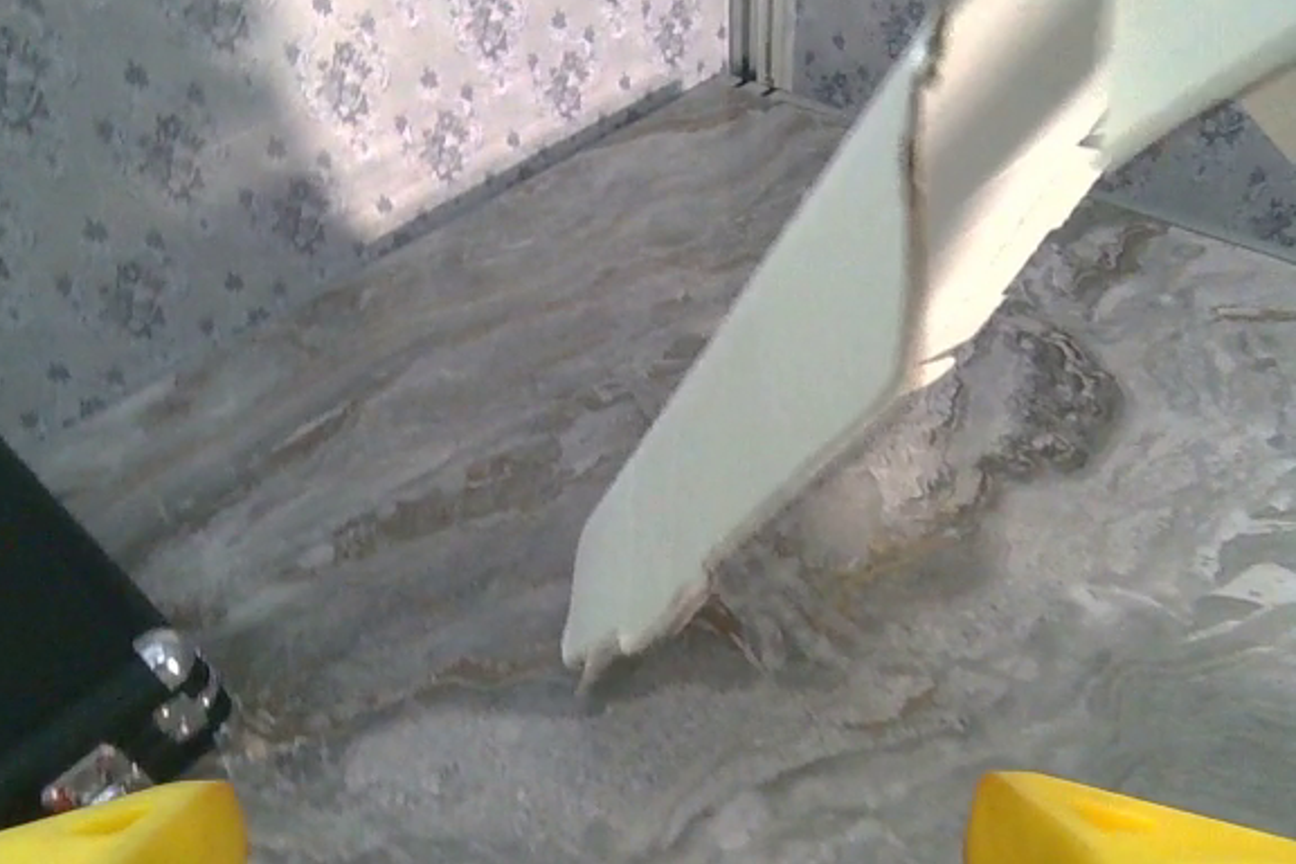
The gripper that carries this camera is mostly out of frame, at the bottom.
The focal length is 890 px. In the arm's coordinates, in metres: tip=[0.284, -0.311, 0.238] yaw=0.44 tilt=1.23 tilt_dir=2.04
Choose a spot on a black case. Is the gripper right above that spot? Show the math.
Black case: pixel (28, 687)
Spot straight below the gripper: below the image
Offset right in the image ≈ -0.211 m
Offset up in the image ≈ 0.124 m
Image right, in the arm's axes = (cos(yaw), sin(yaw)) = (cos(0.44), sin(0.44)) = (0.905, 0.426)
Image up, in the arm's axes = (-sin(yaw), cos(yaw)) = (-0.426, 0.905)
Move = offset right · image right + offset up · image up = -0.211 · (0.905, 0.426) + 0.124 · (-0.426, 0.905) = (-0.244, 0.022) m
New position = tip + move = (0.284, -0.311) + (-0.244, 0.022) = (0.040, -0.289) m
Length of the move = √((-0.244)² + 0.022²) = 0.245 m
Lined up (within 0.02 m)? 0.245 ≥ 0.02, so no
